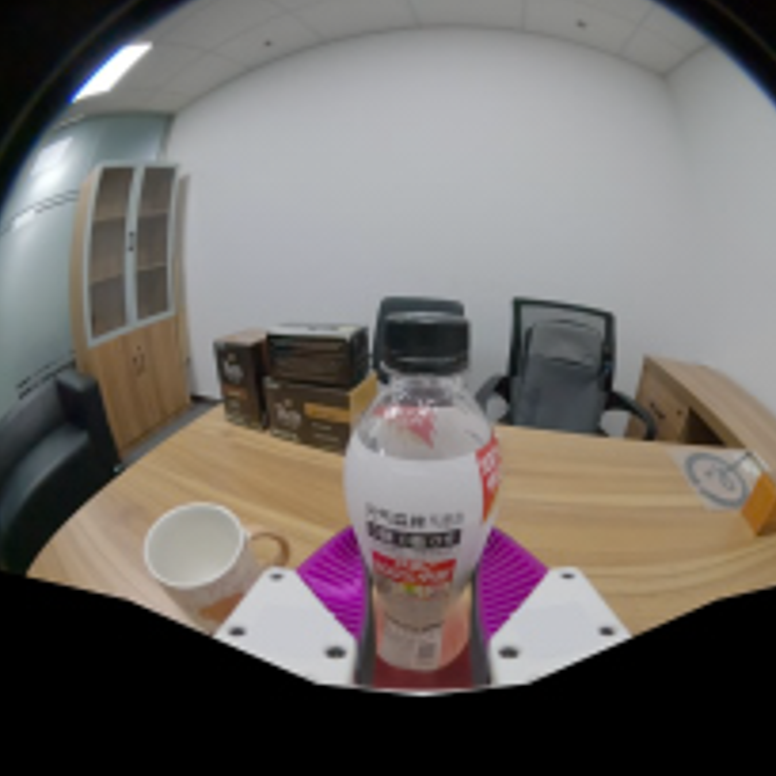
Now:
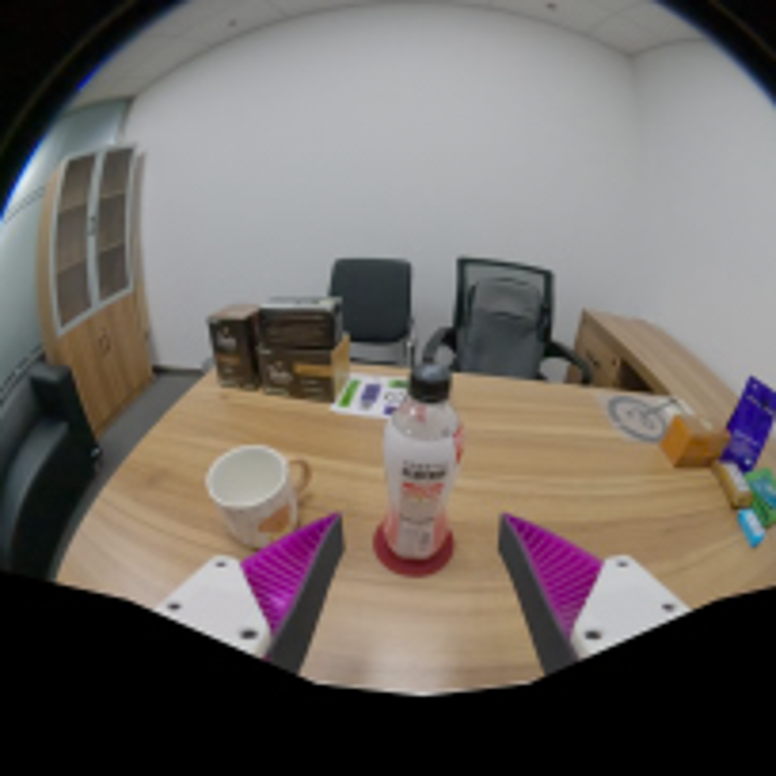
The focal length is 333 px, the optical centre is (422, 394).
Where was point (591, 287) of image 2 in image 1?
[651, 331]
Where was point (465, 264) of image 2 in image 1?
[522, 305]
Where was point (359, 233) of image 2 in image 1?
[408, 272]
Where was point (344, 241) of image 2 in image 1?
[392, 280]
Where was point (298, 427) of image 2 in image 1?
[300, 482]
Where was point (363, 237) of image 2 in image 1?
[412, 276]
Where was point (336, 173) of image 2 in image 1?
[384, 206]
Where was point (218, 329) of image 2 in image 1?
[224, 355]
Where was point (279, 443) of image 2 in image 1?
[272, 499]
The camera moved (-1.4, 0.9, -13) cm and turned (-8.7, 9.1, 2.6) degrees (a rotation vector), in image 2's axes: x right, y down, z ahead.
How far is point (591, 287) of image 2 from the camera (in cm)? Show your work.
Match in image 1: (651, 331)
Lens distortion: too large to triangulate
Depth by eye: about 164.0 cm
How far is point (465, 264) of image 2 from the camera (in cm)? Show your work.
Match in image 1: (522, 305)
Lens distortion: too large to triangulate
Depth by eye: about 131.2 cm
